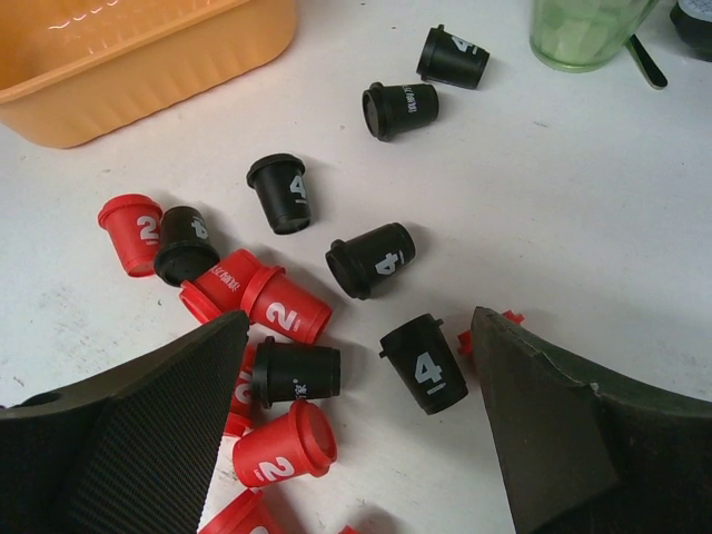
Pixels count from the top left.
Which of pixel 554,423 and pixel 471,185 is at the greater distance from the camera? Pixel 471,185.
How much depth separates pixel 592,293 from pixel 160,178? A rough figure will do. 0.06 meters.
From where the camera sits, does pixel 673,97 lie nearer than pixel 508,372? No.
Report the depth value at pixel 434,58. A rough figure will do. 0.28 meters.
